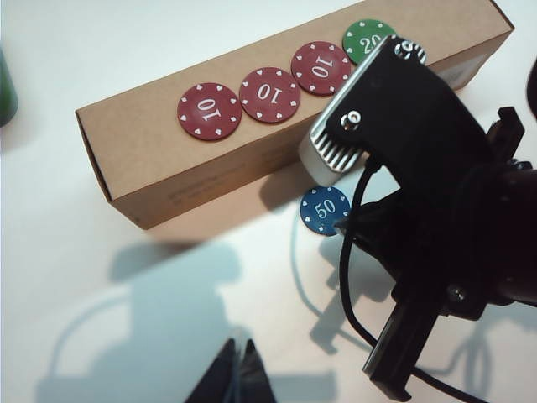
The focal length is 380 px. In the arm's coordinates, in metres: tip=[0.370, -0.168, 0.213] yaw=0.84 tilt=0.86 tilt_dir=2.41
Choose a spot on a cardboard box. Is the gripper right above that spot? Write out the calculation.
Cardboard box: pixel (157, 172)
Where the gripper would land: (258, 348)
Gap right in the picture ≈ -0.061 m
Gap up in the picture ≈ 0.095 m
Picture right, in the arm's axes = (cos(yaw), sin(yaw)) = (cos(0.84), sin(0.84)) = (0.667, 0.745)
Picture up, in the arm's axes = (-sin(yaw), cos(yaw)) = (-0.745, 0.667)
Move = gap right × picture right + gap up × picture up = -0.061 × (0.667, 0.745) + 0.095 × (-0.745, 0.667) = (-0.111, 0.018) m
New position = tip + move = (0.370, -0.168) + (-0.111, 0.018) = (0.259, -0.150) m
Distance to move = √((-0.111)² + 0.018²) = 0.112 m
Lined up (within 0.02 m)? 0.112 ≥ 0.02, so no
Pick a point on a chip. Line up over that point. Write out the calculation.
Chip: pixel (320, 65)
Where the gripper would land: (258, 348)
Gap right in the picture ≈ 0.035 m
Gap up in the picture ≈ 0.172 m
Picture right, in the arm's axes = (cos(yaw), sin(yaw)) = (cos(0.84), sin(0.84)) = (0.667, 0.745)
Picture up, in the arm's axes = (-sin(yaw), cos(yaw)) = (-0.745, 0.667)
Move = gap right × picture right + gap up × picture up = 0.035 × (0.667, 0.745) + 0.172 × (-0.745, 0.667) = (-0.105, 0.141) m
New position = tip + move = (0.370, -0.168) + (-0.105, 0.141) = (0.265, -0.027) m
Distance to move = √((-0.105)² + 0.141²) = 0.176 m
Already lined up (within 0.02 m)? 0.176 ≥ 0.02, so no
